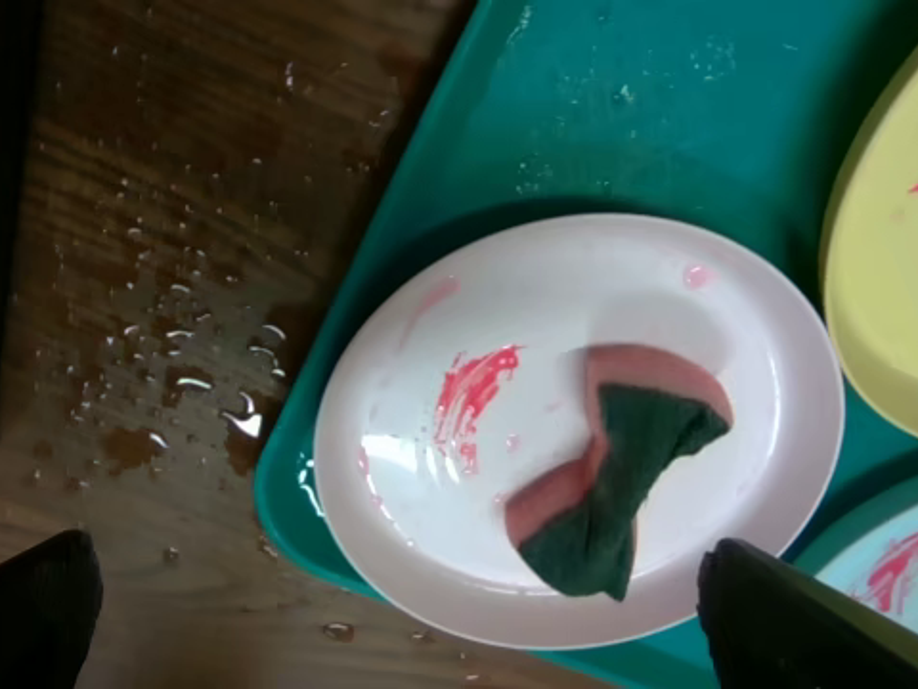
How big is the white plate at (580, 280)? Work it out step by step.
Real size ~ 18.7 cm
Edges: (328, 515), (829, 348)
Apparent size = sqrt((829 - 328)**2 + (515 - 348)**2) = 528 px
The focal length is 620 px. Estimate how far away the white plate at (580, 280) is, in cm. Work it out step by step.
Distance = focal length * real size / apparent size = 620 * 18.7 / 528 = 22.0 cm
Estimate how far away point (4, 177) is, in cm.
19.4
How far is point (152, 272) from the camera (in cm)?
21.8
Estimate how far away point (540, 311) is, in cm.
21.8
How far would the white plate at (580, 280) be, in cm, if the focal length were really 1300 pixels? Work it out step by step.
Distance = focal length * real size / apparent size = 1300 * 18.7 / 528 = 46.0 cm
